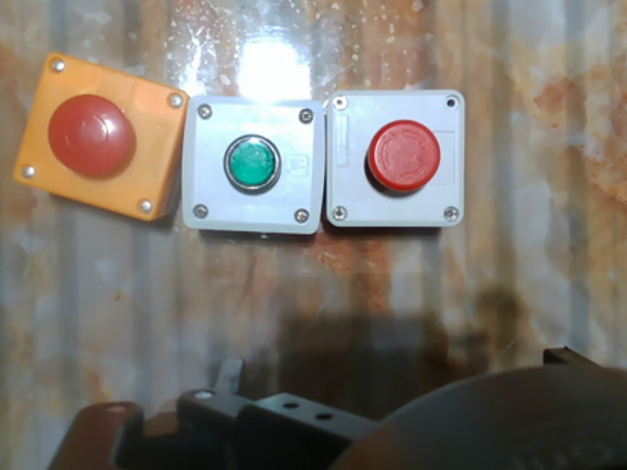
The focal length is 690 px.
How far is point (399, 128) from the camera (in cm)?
33.6
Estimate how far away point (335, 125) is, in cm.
36.0
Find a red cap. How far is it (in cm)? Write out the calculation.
Location: (89, 133)
Edges: (60, 105), (119, 164)
Apparent size = sqrt((119 - 60)^2 + (164 - 105)^2) = 83 px
Actual size: about 4.1 cm
Distance = focal length * actual size / apparent size = 690 * 4.1 / 83 = 34.1 cm
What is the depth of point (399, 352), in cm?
43.3
